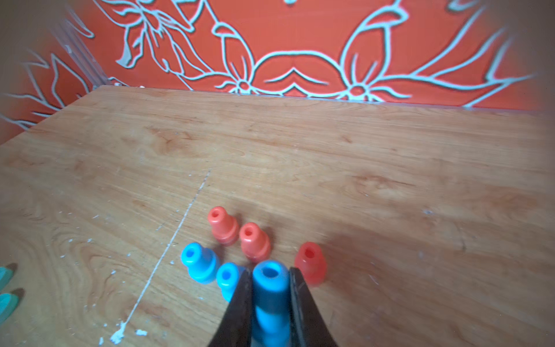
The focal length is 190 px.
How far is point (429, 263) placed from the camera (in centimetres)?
16.0

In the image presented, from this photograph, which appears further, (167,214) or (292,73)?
(292,73)

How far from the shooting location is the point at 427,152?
0.234 m

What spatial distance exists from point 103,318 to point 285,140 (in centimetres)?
26.3

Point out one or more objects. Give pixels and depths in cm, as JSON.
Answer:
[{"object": "blue plastic stamp", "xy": [270, 295], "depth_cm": 7.4}]

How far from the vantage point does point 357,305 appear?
0.491 feet

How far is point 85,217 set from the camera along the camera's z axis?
0.251 m

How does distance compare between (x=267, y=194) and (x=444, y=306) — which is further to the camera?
(x=267, y=194)

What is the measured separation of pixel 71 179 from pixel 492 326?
1.669ft

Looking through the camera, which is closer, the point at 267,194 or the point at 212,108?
the point at 267,194

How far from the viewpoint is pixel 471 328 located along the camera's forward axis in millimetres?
132

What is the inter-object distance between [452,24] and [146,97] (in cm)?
58.0

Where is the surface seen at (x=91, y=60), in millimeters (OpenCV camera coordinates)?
(-520, -291, 560)

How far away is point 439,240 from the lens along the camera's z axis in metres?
0.170

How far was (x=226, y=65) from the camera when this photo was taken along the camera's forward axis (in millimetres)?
413

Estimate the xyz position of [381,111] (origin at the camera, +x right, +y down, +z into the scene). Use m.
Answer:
(0.167, -0.081, 0.296)

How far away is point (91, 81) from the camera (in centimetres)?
58.8

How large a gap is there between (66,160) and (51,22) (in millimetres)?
406
